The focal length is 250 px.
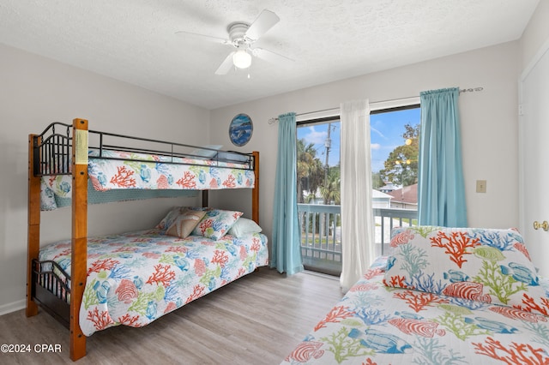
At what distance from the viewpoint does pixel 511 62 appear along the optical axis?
2.18 metres

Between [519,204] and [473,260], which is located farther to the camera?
[519,204]

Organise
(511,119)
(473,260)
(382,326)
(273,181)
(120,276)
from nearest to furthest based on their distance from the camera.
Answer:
(382,326) → (473,260) → (120,276) → (511,119) → (273,181)

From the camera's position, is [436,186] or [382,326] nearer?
[382,326]

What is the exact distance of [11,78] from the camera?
7.61ft

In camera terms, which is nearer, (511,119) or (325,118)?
(511,119)

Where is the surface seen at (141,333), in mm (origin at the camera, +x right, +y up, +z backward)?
(-1064, -1216, -2033)

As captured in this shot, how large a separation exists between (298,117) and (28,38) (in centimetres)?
271

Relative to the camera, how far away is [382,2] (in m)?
1.74

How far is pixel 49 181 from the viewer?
2.15m

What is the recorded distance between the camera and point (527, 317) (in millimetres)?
1070

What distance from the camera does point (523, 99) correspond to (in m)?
2.04

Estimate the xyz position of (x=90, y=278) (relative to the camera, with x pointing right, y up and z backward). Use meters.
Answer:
(-1.30, -0.68, -1.79)

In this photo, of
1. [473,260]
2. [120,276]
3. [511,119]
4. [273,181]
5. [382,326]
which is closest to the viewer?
[382,326]

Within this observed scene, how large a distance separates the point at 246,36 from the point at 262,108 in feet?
6.14

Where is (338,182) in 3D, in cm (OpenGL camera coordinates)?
(83, -1, -329)

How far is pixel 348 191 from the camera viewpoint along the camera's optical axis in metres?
2.90

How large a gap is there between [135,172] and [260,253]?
71.3 inches

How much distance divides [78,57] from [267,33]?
75.5 inches

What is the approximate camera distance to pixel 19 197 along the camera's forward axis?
2.38 meters

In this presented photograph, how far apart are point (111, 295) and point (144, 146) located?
2.15 meters

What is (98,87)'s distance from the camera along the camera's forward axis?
2.88 m

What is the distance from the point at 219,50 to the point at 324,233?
102 inches
